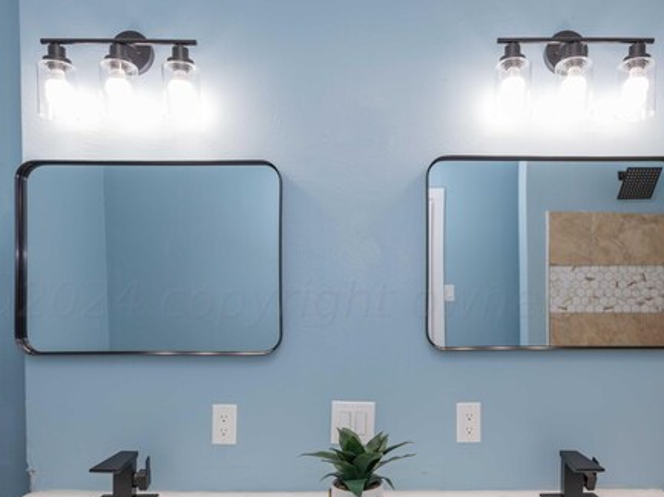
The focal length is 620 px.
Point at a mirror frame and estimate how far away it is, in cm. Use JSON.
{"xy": [103, 163], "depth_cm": 166.9}
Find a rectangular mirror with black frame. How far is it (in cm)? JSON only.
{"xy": [147, 256], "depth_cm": 167.4}
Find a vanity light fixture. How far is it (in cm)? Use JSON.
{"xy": [117, 77], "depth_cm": 160.4}
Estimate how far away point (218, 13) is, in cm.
167.1
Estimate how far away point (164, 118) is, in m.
1.668
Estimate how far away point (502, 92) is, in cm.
163.2
